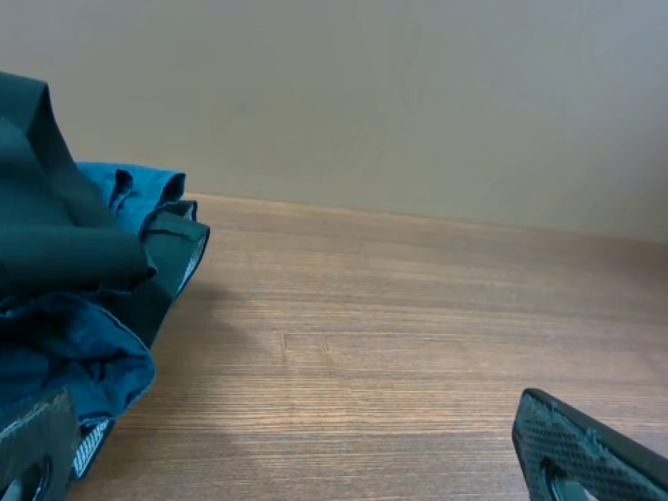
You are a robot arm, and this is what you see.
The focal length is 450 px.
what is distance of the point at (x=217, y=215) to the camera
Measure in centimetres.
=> The camera is 54.6 centimetres from the point at (x=217, y=215).
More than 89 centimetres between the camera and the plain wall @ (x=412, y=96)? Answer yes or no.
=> No
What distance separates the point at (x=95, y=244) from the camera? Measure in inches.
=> Maybe 7.2 inches.
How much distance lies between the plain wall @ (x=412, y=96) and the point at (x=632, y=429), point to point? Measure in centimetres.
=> It comes to 42.6 centimetres.
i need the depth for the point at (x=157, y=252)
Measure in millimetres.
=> Maybe 288 millimetres.
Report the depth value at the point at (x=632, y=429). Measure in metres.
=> It's about 0.378 metres away.
